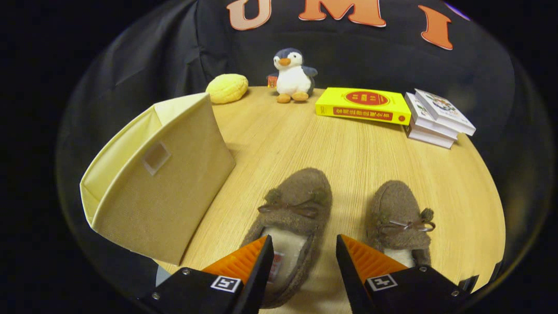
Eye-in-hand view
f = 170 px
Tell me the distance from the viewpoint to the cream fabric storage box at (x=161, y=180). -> Roughly 18.0 cm.
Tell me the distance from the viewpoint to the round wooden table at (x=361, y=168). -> Roughly 29.8 cm.
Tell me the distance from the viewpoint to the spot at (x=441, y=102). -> Roughly 34.4 cm.
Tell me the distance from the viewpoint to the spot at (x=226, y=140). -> Roughly 43.8 cm.
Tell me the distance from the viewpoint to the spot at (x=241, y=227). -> Roughly 24.3 cm.
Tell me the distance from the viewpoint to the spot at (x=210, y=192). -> Roughly 28.3 cm.
